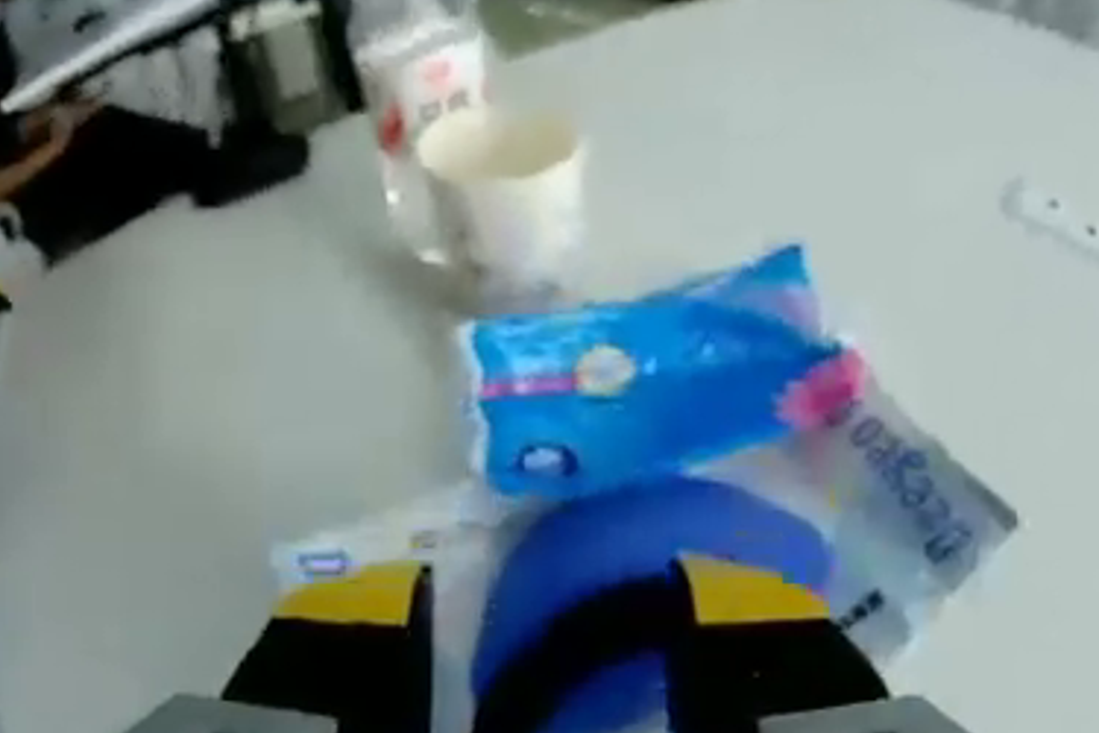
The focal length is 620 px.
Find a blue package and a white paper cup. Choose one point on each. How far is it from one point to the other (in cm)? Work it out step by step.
Blue package: at (622, 391), depth ≈ 20.3 cm
White paper cup: at (505, 192), depth ≈ 21.5 cm
Gap across the image ≈ 7.8 cm
Depth gap = 21.5 − 20.3 = 1.2 cm
Straight-line distance = √(gap across the image² + depth gap²) = √(7.8² + 1.2²) = 7.9 cm
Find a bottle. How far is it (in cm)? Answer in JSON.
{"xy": [420, 54], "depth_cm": 24.4}
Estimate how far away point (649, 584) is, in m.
0.156
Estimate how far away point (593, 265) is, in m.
0.298
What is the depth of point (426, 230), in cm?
30.3
